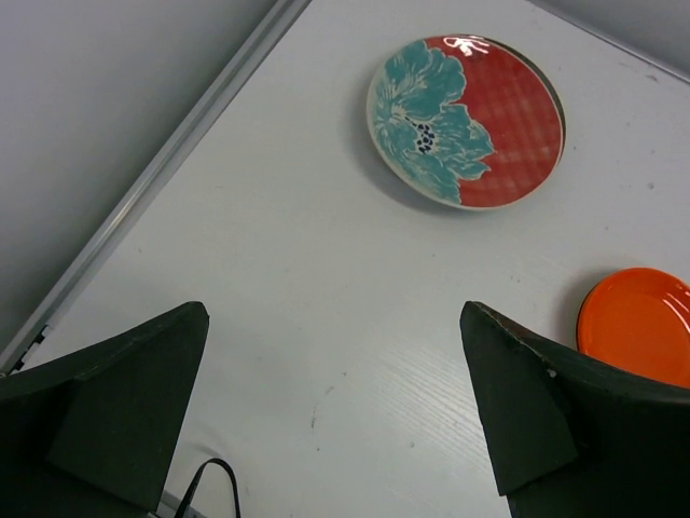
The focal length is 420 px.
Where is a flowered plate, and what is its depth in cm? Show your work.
Position in the image: (466, 119)
Endpoints: (398, 52), (534, 188)
Size in the image = sqrt((534 - 398)^2 + (188 - 52)^2) = 192 px
Actual size ≈ 21.5 cm
Distance = focal length * actual size / size in the image = 420 * 21.5 / 192 = 47.0 cm
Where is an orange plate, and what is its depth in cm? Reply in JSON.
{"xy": [633, 323], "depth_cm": 43.4}
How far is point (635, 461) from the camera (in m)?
0.060
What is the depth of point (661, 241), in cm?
46.6
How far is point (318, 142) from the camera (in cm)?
46.7
